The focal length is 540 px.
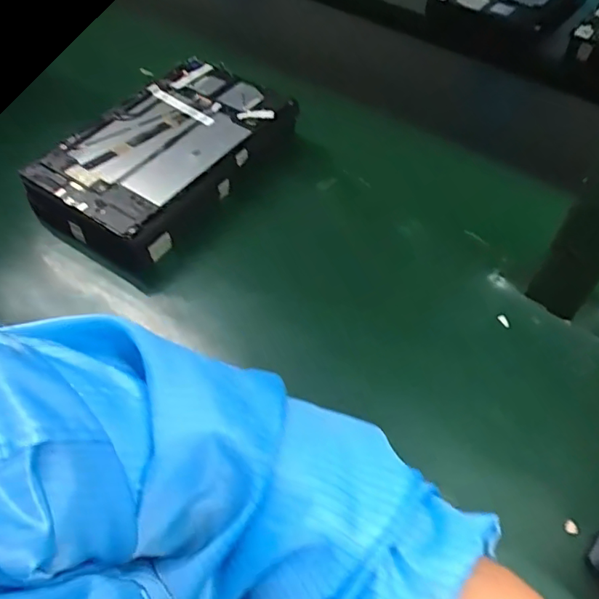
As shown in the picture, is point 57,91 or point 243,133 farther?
point 57,91

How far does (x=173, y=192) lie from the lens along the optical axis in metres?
0.469

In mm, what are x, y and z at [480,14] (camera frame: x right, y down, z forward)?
(249, -392, 742)

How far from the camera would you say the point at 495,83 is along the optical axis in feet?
2.442

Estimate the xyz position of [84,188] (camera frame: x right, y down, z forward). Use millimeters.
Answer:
(-186, -96, 468)

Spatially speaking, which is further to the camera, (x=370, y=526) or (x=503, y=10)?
(x=503, y=10)

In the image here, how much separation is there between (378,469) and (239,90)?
41.8 cm

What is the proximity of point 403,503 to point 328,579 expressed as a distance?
0.045 meters

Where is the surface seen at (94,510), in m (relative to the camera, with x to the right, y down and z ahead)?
(-0.079, 0.081, 0.208)

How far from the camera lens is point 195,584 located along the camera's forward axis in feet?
0.806

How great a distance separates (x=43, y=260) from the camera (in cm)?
51.4

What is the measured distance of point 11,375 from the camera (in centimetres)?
19.7

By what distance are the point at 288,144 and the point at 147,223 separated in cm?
17.1

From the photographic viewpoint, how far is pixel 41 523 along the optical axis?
0.595 ft

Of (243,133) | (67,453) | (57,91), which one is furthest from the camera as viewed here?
(57,91)

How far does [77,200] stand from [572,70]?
65.2 cm

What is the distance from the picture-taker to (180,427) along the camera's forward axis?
0.227m

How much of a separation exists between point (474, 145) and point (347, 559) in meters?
0.697

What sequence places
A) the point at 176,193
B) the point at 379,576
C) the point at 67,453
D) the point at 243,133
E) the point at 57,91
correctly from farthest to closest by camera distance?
the point at 57,91, the point at 243,133, the point at 176,193, the point at 379,576, the point at 67,453

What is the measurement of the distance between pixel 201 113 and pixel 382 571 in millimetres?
431

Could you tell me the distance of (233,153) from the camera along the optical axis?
0.491m

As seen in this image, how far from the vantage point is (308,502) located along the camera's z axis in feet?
0.759

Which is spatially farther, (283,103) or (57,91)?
(57,91)
